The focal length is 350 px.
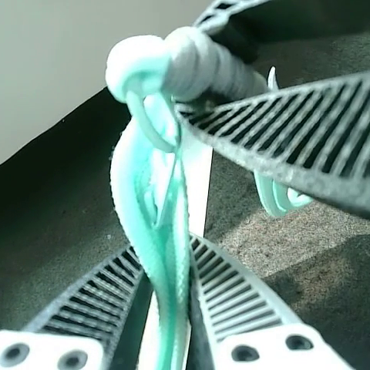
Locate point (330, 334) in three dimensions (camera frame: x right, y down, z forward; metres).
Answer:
(0.094, 0.096, 0.225)

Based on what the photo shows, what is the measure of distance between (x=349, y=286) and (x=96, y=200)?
20.1 cm

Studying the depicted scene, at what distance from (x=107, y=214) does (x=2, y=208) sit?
0.100 m

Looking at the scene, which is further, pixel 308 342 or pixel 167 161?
pixel 167 161

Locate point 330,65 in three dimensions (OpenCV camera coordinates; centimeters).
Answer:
(11.9, -9.8, 28.2)

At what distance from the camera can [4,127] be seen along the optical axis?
0.340 metres

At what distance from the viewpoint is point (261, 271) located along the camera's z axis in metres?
0.249

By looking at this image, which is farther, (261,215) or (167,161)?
(261,215)

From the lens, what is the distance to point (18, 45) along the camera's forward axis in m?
0.349

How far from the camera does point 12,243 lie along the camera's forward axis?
0.983 feet

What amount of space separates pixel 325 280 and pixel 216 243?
7.9 cm

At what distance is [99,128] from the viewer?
314 millimetres

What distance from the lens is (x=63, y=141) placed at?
0.319m

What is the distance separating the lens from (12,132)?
33.6 centimetres

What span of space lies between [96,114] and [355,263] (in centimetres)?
24.3

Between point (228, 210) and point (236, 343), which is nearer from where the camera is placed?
point (236, 343)

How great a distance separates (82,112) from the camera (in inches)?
12.72
